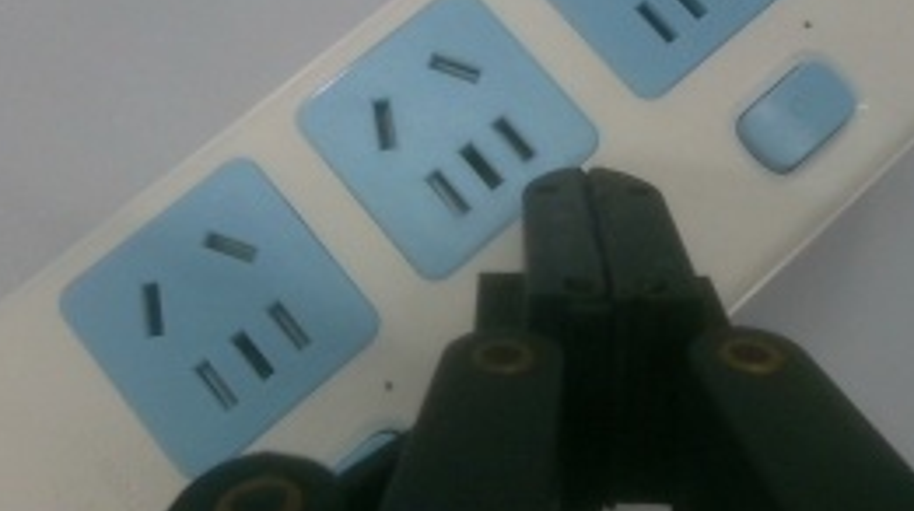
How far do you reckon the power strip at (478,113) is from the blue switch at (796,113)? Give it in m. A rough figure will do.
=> Estimated: 0.05 m.
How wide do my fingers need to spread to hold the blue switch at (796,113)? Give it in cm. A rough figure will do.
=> About 1 cm, judging by the image.
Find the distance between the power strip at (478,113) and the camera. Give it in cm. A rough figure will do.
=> That's 11 cm.
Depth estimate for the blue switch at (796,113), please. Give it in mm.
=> 116 mm from the camera.
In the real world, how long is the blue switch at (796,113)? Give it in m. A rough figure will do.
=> 0.02 m end to end.
